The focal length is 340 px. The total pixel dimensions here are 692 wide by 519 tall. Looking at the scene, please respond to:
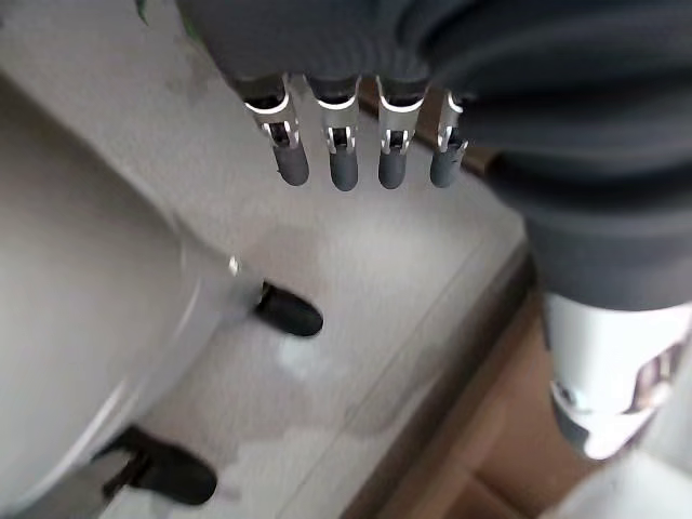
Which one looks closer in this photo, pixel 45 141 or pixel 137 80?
pixel 45 141

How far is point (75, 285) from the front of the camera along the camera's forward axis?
129 millimetres

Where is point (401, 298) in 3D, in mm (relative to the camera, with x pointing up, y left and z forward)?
(-40, -95, 669)

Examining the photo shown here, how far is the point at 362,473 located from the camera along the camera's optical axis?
24.02 inches

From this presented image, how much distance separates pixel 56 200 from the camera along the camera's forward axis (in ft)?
0.411

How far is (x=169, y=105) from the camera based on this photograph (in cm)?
70.9

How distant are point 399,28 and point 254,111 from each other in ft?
0.251

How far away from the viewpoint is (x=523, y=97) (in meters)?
0.079

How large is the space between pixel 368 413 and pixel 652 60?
0.637 metres

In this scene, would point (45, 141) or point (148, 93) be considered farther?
point (148, 93)

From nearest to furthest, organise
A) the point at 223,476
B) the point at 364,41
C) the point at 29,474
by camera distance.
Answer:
1. the point at 364,41
2. the point at 29,474
3. the point at 223,476

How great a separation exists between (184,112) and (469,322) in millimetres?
726

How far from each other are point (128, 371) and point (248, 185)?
1.938 feet

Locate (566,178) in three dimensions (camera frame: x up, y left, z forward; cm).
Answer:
(2.7, -5.8, 9.3)

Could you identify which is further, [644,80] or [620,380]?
[620,380]

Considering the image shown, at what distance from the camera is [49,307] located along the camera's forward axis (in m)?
0.122

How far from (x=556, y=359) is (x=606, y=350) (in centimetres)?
2.8

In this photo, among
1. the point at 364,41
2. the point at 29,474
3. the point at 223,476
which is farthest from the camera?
the point at 223,476

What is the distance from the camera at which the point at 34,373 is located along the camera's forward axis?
0.119 meters

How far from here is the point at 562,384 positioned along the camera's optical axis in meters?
0.177

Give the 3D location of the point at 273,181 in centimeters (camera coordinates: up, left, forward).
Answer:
(20.2, 16.6, 69.7)

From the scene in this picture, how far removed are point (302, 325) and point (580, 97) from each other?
561 millimetres

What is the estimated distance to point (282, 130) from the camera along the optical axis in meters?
0.139
